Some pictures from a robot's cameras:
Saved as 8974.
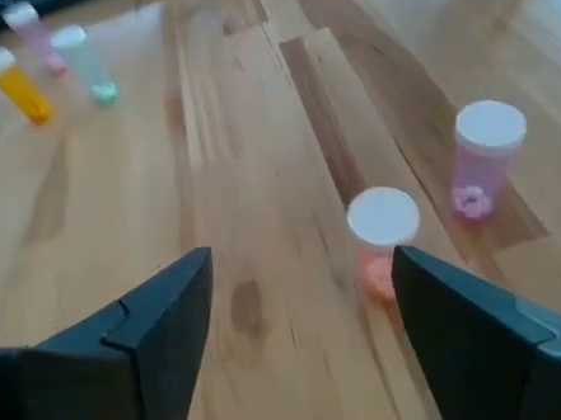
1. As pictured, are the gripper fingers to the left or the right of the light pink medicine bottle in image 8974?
left
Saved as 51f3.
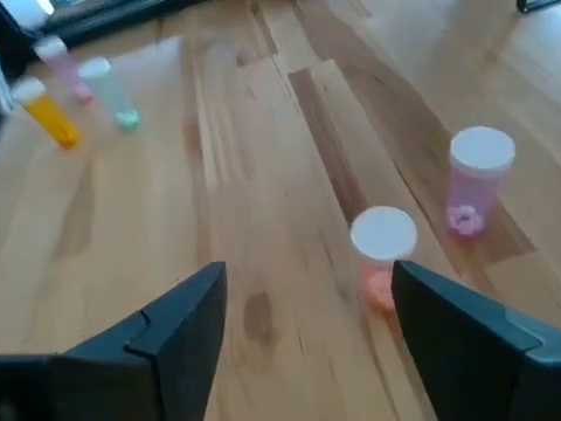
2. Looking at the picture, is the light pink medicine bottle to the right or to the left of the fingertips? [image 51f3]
right
